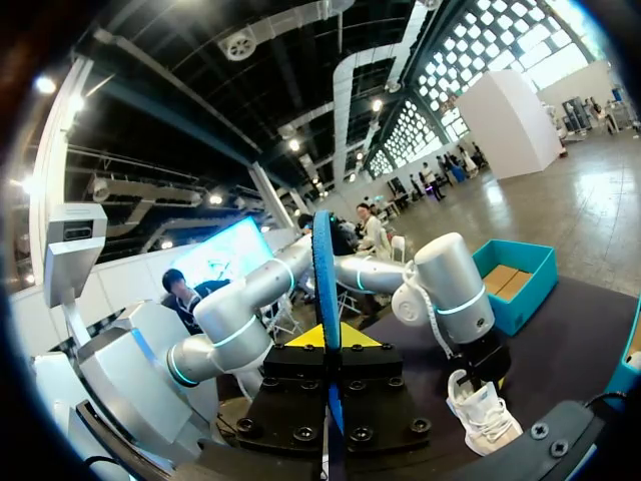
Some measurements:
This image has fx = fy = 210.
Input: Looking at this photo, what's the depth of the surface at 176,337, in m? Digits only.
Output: 0.429
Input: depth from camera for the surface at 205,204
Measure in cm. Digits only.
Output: 535.0
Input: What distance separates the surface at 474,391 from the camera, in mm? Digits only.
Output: 276
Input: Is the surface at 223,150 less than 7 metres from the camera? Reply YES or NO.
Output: YES
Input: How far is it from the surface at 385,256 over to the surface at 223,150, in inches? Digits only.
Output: 176.4
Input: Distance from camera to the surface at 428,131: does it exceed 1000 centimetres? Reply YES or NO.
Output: NO
